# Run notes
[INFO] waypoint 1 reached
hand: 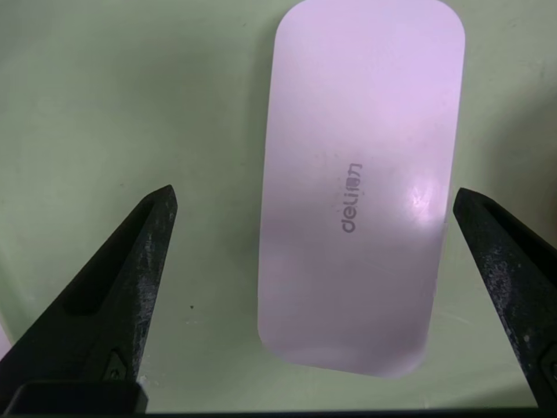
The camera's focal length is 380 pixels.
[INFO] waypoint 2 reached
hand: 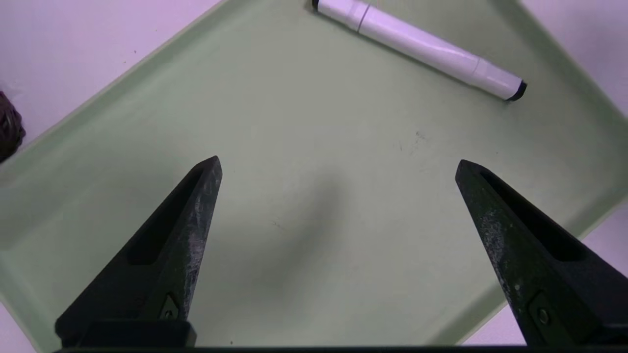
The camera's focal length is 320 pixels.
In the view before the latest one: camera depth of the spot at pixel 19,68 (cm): 17.6
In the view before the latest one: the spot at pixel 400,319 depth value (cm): 11.8
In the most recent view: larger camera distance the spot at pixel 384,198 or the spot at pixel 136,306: spot at pixel 384,198
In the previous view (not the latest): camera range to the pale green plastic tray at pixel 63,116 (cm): 17.5
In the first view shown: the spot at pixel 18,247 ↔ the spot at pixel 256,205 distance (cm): 12.6
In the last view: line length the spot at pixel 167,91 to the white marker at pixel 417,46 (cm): 17.1
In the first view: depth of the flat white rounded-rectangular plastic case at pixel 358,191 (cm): 11.4
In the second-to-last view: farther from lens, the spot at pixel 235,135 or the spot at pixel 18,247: spot at pixel 18,247
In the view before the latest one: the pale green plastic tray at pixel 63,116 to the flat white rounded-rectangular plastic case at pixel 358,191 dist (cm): 14.3
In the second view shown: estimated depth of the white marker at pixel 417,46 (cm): 20.5
